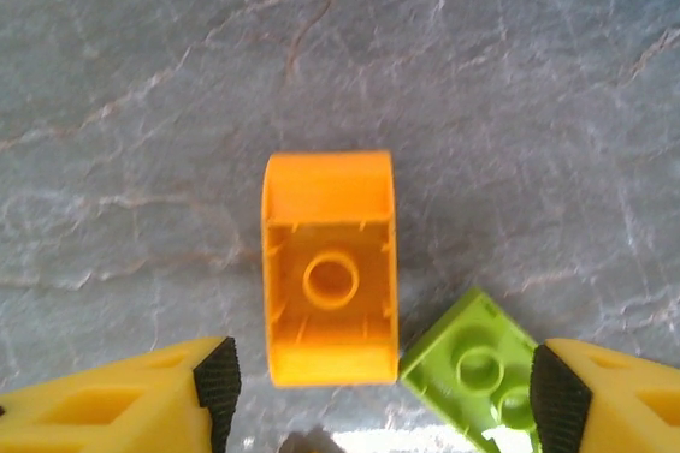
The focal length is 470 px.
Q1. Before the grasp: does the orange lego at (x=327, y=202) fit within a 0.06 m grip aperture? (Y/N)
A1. Y

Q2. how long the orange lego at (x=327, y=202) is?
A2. around 0.058 m

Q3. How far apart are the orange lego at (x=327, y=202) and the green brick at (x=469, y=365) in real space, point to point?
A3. around 0.061 m

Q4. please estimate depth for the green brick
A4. around 0.130 m

